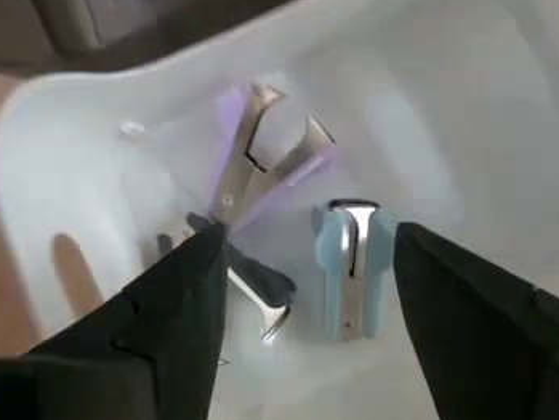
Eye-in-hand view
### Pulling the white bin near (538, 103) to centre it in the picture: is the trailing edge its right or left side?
right

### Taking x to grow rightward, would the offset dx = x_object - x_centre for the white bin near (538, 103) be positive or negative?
positive

